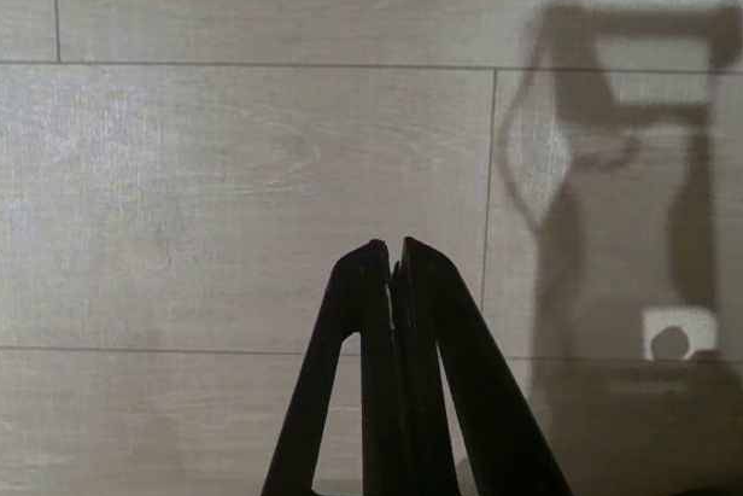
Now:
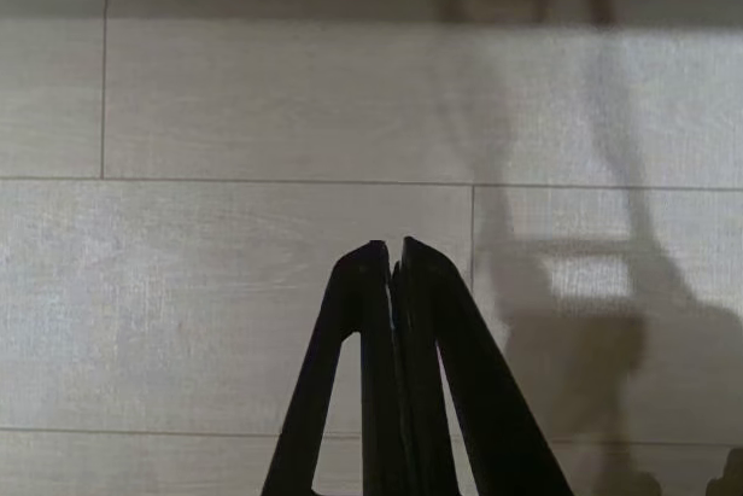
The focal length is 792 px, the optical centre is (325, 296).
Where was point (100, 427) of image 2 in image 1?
[76, 345]
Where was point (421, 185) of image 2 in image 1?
[434, 68]
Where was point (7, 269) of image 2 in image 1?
out of view
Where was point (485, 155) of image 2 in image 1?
[511, 31]
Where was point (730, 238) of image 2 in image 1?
out of view
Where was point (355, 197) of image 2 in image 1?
[356, 83]
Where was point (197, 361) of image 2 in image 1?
[179, 273]
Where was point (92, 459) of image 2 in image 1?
[69, 378]
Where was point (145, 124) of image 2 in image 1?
out of view
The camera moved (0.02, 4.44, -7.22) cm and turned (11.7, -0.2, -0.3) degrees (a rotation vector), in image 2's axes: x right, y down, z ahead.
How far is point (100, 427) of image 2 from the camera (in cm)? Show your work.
Match in image 1: (76, 345)
Lens distortion: small
Corrected for the turn = (76, 345) rotated by (-11.7, 0.2, 0.3) degrees = (70, 510)
Disparity in y = 510 − 427 = 83 px
Pixels from centre = 510 − 296 = 214 px
Depth = (focal length × move down − pixels from centre × move ahead) ÷ disparity = (792 × 4.44 − 214 × (-7.22)) ÷ 83 = (3516.48 − (-1545.08)) ÷ 83 = 5061.56 ÷ 83 = 61.0 cm
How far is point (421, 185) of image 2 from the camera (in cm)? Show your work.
Match in image 1: (434, 68)
Lens distortion: small
Corrected for the turn = (434, 68) rotated by (-11.7, 0.2, 0.3) degrees = (434, 236)
Disparity in y = 236 − 185 = 51 px
Pixels from centre = 236 − 296 = -60 px
Depth = (focal length × move down − pixels from centre × move ahead) ÷ disparity = (792 × 4.44 − (-60) × (-7.22)) ÷ 51 = (3516.48 − 433.2) ÷ 51 = 3083.28 ÷ 51 = 60.5 cm
